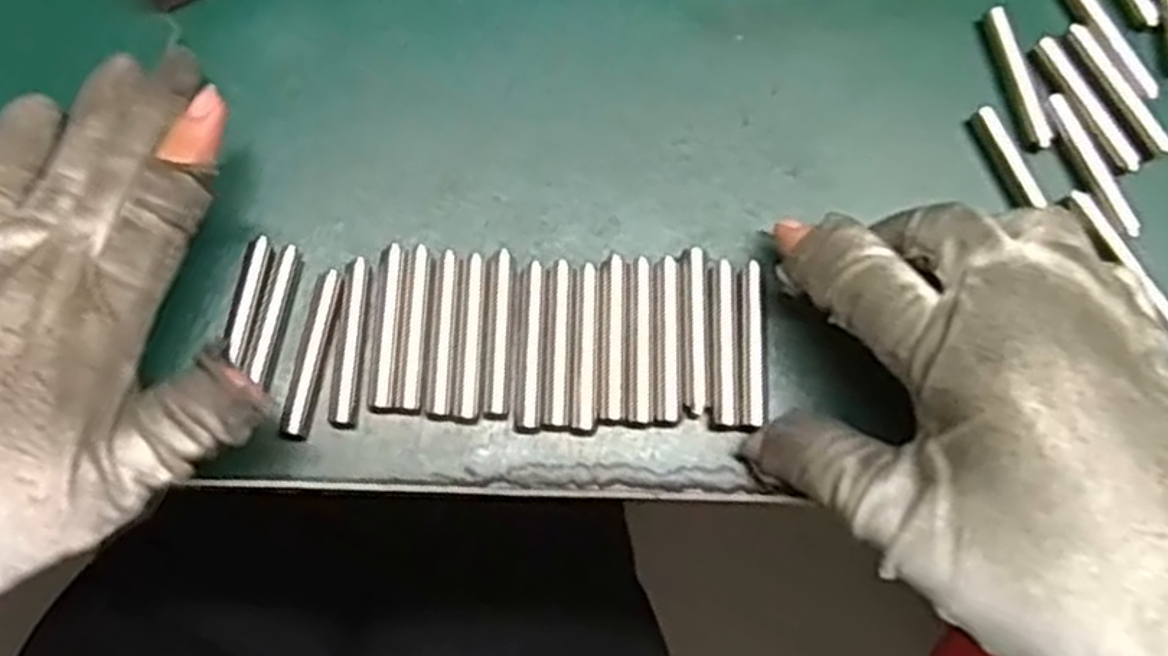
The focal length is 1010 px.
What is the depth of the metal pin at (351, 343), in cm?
29.2
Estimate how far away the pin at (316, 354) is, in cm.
29.1
